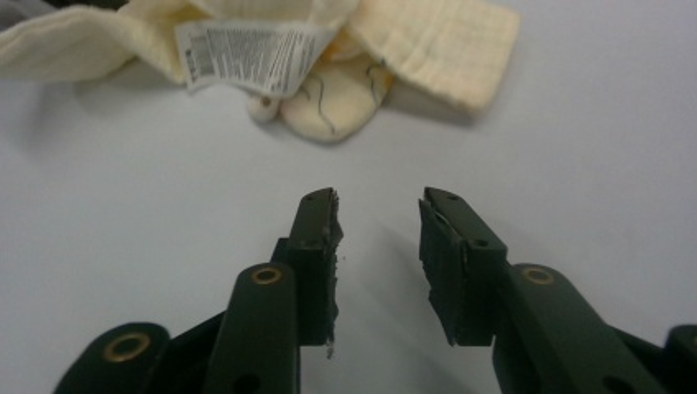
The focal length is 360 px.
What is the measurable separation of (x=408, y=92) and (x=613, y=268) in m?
0.10

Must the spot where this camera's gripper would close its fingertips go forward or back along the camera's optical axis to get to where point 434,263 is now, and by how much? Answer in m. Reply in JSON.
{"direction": "back", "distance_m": 0.026}

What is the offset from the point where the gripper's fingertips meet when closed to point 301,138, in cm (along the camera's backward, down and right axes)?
(-4.4, -3.2, -2.9)

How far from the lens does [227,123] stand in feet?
0.54

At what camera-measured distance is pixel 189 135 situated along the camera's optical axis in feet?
0.54

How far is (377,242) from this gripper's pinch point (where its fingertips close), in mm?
21

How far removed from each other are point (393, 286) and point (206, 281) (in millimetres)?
67

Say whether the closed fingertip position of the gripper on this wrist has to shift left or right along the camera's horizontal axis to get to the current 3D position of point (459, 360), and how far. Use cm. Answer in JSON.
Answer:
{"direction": "right", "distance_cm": 2.4}

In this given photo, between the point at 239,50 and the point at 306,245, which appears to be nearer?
the point at 306,245

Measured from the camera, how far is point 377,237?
0.432 ft

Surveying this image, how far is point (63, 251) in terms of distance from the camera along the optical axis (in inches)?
5.52

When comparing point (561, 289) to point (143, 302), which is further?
point (143, 302)

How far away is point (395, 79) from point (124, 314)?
145mm

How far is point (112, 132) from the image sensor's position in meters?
0.17

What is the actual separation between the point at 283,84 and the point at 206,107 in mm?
40

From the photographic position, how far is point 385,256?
12.8cm

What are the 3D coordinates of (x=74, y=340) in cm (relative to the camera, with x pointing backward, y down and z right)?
(-12.4, 5.0, -9.5)

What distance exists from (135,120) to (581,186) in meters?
0.20

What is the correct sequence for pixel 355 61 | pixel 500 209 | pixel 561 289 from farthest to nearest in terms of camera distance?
pixel 355 61
pixel 500 209
pixel 561 289

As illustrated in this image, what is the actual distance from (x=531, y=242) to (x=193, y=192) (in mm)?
132

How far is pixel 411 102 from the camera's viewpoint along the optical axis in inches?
6.31

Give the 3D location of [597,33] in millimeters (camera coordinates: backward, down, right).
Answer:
(-168, -77, 118)

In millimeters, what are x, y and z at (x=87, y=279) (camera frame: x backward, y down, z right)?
(-134, 31, -98)

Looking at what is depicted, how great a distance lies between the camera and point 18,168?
16.2 centimetres

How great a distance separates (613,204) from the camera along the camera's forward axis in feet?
0.42

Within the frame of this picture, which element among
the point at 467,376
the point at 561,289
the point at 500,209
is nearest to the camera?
the point at 561,289
